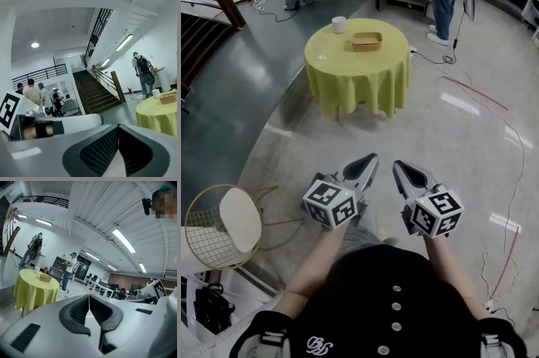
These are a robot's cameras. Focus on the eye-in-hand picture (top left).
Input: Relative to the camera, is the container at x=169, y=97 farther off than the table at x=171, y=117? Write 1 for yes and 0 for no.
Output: 1
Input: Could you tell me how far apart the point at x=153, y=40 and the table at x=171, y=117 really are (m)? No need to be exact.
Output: Approximately 2.8 m.
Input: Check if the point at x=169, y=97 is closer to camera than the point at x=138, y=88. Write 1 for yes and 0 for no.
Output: 1
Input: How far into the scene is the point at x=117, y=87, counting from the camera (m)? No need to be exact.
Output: 3.0 m from the camera.
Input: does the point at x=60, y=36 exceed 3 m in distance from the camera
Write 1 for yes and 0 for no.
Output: 1
